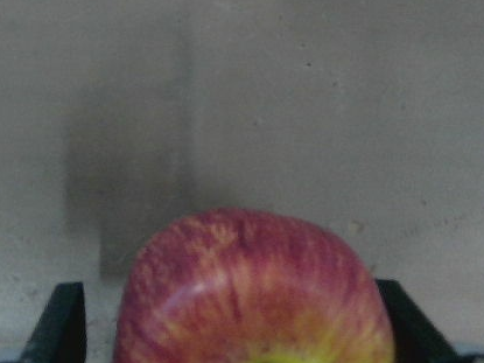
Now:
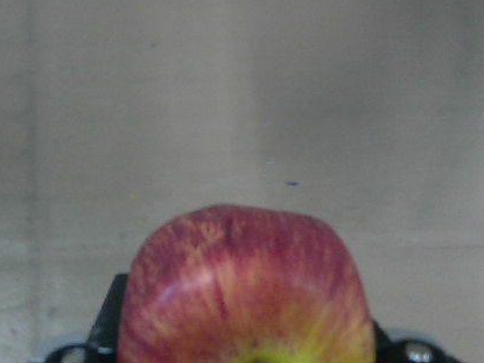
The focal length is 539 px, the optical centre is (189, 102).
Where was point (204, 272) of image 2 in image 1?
moved
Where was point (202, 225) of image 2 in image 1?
moved
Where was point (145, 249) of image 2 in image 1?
moved
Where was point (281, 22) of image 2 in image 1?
out of view
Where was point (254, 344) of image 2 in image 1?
moved
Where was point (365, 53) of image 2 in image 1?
out of view
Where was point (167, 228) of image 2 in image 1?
moved
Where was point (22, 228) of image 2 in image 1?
hidden
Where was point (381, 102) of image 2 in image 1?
out of view
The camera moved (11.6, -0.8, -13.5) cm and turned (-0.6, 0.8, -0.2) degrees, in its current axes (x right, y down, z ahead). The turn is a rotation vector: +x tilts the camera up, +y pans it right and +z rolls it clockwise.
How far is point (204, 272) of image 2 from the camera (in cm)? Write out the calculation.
Match in image 1: it moved, so can't triangulate
Depth ≈ 12.2 cm
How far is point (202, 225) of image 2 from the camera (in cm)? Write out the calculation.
Match in image 1: it moved, so can't triangulate
Depth ≈ 13.2 cm
